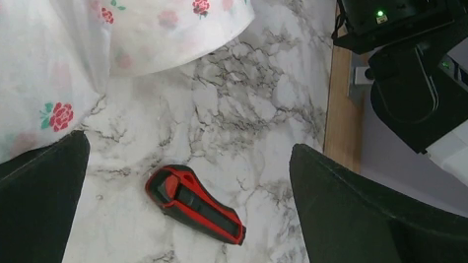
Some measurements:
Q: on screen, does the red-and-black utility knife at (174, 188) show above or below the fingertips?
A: below
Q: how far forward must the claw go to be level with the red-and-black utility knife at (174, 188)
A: 6.4 cm
